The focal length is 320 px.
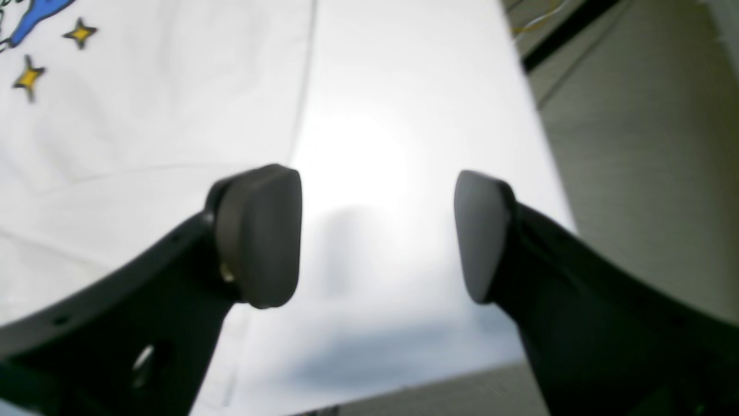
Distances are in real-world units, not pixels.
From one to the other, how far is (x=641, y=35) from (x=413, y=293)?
1174 millimetres

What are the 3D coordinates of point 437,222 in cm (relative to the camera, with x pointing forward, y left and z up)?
(18.4, -3.8, -0.8)

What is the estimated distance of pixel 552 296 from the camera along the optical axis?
2.60 inches

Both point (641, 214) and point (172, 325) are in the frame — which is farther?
point (641, 214)

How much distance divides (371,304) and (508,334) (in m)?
0.08

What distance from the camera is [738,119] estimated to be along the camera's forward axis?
869mm

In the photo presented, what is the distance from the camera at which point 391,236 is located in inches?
7.32

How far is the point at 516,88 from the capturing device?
0.18 metres

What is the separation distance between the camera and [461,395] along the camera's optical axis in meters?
0.88

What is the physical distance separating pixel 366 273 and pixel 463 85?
12.4 cm

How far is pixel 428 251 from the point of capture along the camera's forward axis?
184mm

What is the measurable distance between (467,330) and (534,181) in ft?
0.31

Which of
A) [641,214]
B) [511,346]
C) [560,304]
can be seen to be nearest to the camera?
[560,304]

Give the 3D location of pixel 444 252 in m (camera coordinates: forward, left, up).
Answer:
(0.183, -0.042, -0.025)

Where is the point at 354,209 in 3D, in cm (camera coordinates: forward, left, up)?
(18.8, 1.0, -0.1)

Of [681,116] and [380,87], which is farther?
[681,116]

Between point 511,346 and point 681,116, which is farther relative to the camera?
point 681,116

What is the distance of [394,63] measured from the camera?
19.1 centimetres

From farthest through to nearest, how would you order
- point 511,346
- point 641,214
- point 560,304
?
point 641,214 → point 511,346 → point 560,304

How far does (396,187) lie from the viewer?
0.19 meters

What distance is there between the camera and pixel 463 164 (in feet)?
0.60

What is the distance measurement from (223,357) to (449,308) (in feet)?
0.45

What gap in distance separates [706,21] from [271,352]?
1.39m
